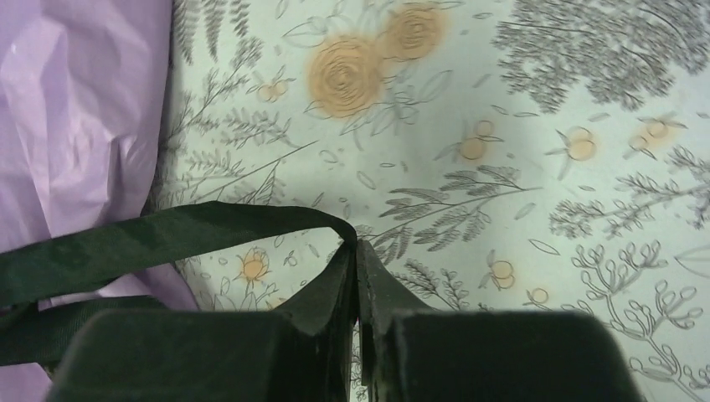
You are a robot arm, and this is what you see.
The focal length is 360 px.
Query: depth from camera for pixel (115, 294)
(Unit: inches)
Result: 7.1in.
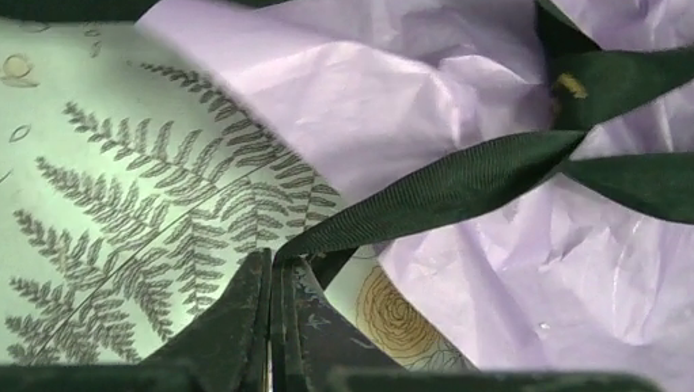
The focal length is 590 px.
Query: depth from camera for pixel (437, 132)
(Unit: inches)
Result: 7.0in.
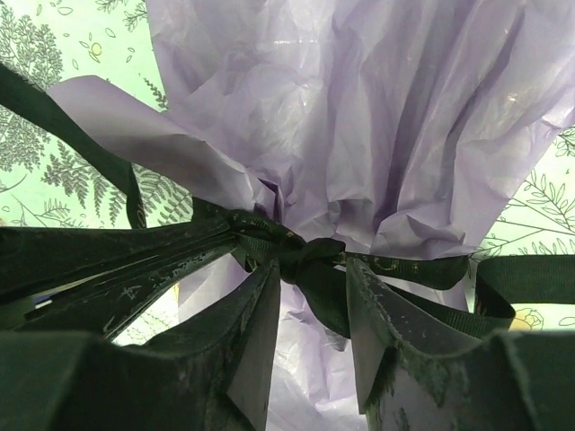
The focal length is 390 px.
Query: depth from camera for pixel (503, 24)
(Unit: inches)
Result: 4.8in.
